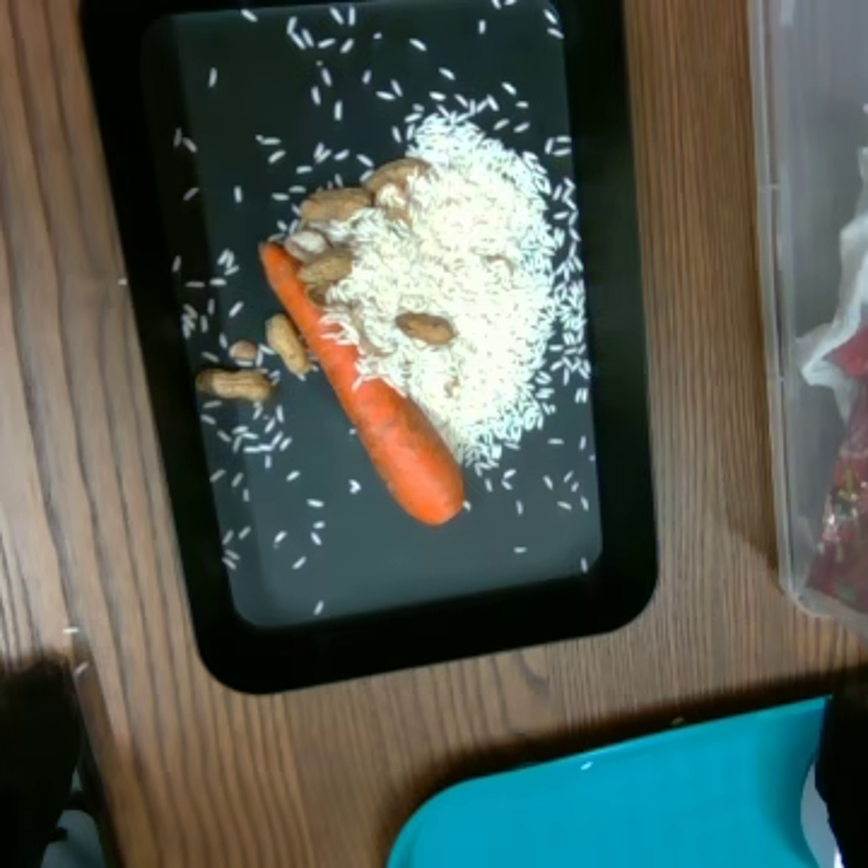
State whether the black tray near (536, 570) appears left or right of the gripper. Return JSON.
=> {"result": "right"}
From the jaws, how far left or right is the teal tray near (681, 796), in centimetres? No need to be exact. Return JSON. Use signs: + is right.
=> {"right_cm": 12}
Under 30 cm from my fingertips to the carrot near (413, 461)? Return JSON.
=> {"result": true}
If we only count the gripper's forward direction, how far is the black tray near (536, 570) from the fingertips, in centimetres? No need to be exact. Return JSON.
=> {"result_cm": 22}
